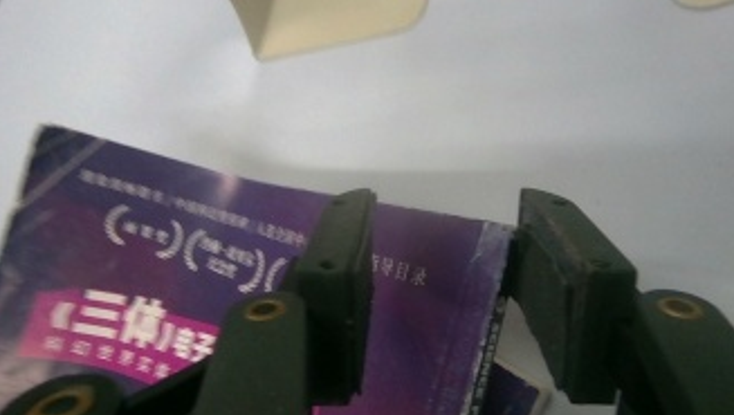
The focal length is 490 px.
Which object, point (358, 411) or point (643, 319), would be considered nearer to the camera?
point (643, 319)

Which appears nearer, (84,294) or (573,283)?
(573,283)

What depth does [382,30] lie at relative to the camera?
0.610 feet

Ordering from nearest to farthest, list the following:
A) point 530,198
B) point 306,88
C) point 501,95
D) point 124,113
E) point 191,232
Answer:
point 530,198 → point 501,95 → point 191,232 → point 306,88 → point 124,113

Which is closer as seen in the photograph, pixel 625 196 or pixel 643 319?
pixel 643 319

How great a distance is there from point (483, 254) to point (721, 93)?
0.075 meters

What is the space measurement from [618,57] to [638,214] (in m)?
0.047

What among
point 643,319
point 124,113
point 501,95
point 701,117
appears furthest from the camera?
point 124,113

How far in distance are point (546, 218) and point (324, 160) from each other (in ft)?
0.359

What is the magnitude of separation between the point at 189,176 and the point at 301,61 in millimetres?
70

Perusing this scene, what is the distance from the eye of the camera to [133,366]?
0.549 ft

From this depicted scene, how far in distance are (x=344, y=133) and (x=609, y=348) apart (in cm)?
12.8

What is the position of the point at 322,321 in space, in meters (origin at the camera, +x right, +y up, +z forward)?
(-0.007, -0.017, 0.074)

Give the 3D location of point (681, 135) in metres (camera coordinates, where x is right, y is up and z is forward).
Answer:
(0.079, 0.018, 0.116)

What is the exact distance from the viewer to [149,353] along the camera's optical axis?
6.55 inches

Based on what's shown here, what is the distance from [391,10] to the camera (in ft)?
0.613

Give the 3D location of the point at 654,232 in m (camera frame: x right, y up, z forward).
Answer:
(0.070, -0.006, 0.113)

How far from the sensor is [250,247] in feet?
0.528

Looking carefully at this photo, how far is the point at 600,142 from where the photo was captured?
12.7 cm

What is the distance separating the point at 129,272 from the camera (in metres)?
0.174

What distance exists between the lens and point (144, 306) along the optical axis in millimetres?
170

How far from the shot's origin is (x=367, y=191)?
0.337 feet
